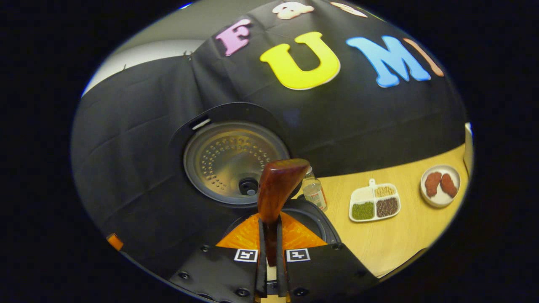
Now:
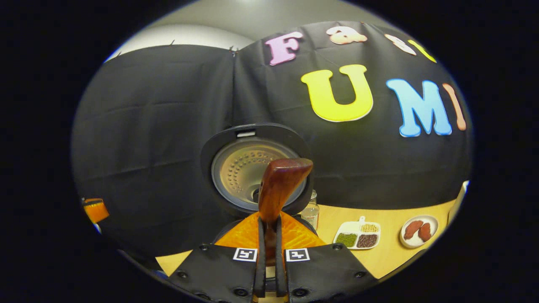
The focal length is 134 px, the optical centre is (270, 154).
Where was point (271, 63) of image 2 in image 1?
[227, 54]
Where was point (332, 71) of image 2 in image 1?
[288, 43]
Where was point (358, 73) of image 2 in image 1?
[315, 38]
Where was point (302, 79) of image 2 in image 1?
[261, 59]
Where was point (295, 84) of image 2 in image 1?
[256, 66]
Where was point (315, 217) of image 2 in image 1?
[320, 193]
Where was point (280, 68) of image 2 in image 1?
[237, 55]
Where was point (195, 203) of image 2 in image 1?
[202, 212]
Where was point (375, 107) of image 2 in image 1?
[343, 66]
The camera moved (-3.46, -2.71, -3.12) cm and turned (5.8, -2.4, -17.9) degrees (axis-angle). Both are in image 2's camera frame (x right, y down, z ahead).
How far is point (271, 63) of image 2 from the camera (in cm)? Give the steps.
Same point in image 1: (227, 54)
Lens distortion: too large to triangulate
Depth by eye: about 68.9 cm
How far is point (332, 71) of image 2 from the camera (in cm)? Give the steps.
Same point in image 1: (288, 43)
Lens distortion: too large to triangulate
Depth by eye: about 50.0 cm
